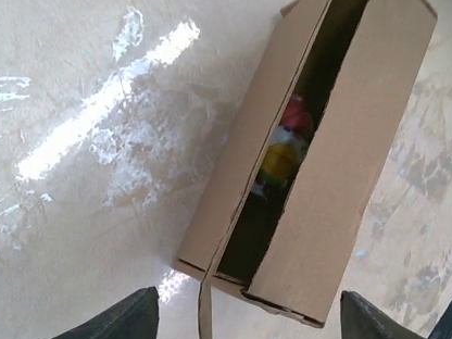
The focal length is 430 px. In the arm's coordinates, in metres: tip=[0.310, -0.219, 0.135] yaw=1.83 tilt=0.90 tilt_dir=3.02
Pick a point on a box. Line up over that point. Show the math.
Box: pixel (246, 256)
Going straight down, the gripper lands at: (186, 268)
Offset right in the image ≈ 0.048 m
Offset up in the image ≈ 0.002 m
Image right, in the arm's axes = (cos(yaw), sin(yaw)) = (cos(1.83), sin(1.83)) = (-0.256, 0.967)
Image up, in the arm's axes = (-sin(yaw), cos(yaw)) = (-0.967, -0.256)
Move = offset right × image right + offset up × image up = 0.048 × (-0.256, 0.967) + 0.002 × (-0.967, -0.256) = (-0.014, 0.046) m
New position = tip + move = (0.310, -0.219) + (-0.014, 0.046) = (0.296, -0.173) m
Distance to move = √((-0.014)² + 0.046²) = 0.048 m
Lined up before moving (within 0.02 m)? 0.048 ≥ 0.02, so no
